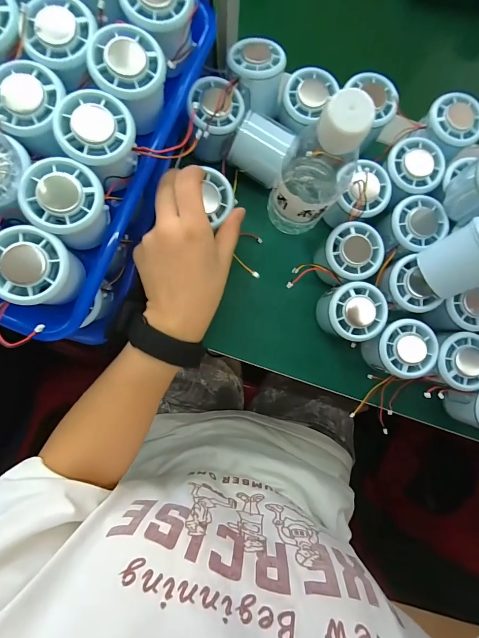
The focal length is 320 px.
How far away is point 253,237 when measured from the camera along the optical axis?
36.8 centimetres

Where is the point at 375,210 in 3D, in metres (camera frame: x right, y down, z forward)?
(0.136, -0.108, 0.322)

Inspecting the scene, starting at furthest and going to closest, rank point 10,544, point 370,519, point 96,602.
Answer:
1. point 370,519
2. point 10,544
3. point 96,602

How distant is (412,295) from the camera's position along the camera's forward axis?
317mm

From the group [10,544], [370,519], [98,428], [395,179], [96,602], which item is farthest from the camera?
[370,519]

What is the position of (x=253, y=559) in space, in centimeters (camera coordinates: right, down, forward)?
(1.1, 18.6, 25.0)

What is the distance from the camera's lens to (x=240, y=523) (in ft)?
0.957

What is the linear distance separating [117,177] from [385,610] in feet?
1.267

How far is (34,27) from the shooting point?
24.6cm

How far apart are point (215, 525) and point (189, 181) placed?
0.284m

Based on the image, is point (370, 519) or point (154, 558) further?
point (370, 519)

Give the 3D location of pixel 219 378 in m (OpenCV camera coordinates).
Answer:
(-0.034, 0.101, 0.552)

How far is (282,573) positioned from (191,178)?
310 mm

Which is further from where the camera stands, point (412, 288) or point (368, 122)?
point (412, 288)

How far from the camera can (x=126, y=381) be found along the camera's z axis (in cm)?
28.1

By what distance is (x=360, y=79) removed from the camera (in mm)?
325

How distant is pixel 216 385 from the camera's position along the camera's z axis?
0.548 meters

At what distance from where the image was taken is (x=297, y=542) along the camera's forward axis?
0.275 metres

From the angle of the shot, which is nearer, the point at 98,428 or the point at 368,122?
the point at 368,122

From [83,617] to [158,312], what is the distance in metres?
0.195

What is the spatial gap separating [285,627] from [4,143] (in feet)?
1.248

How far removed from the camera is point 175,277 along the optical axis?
0.261 metres

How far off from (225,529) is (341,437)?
31.4 cm
